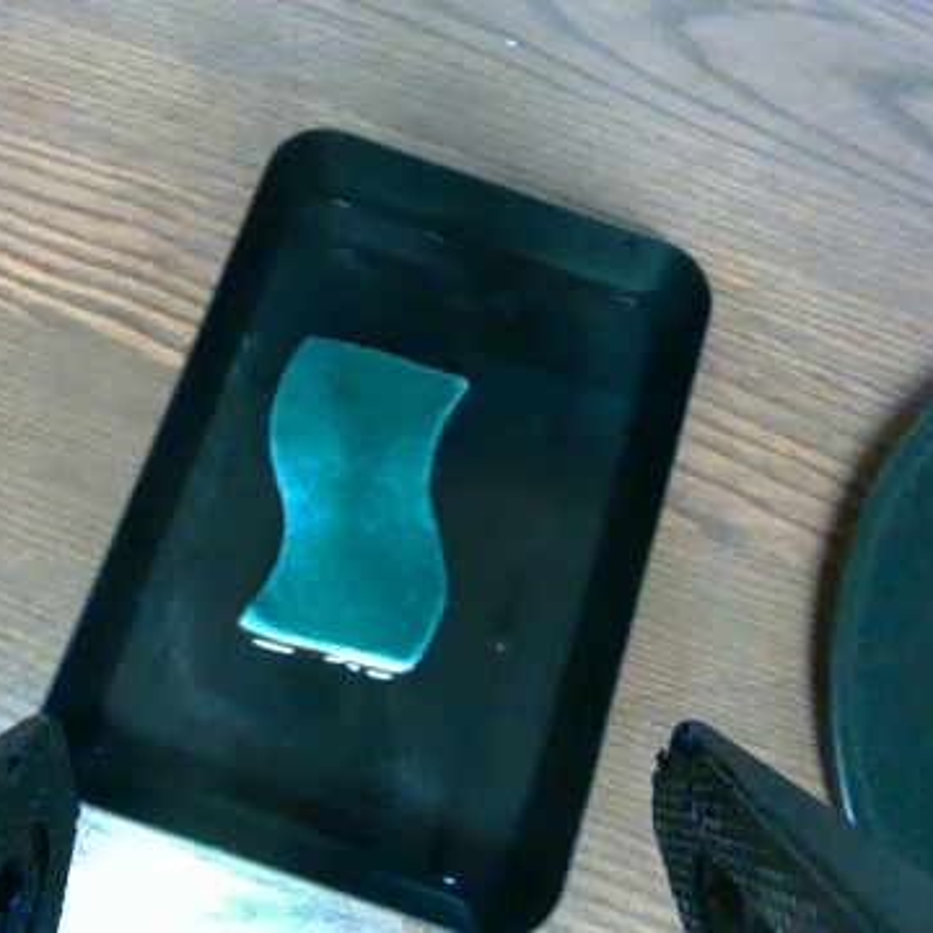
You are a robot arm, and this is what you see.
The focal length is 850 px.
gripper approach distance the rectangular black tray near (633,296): 290 mm.
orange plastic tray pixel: Not in view.
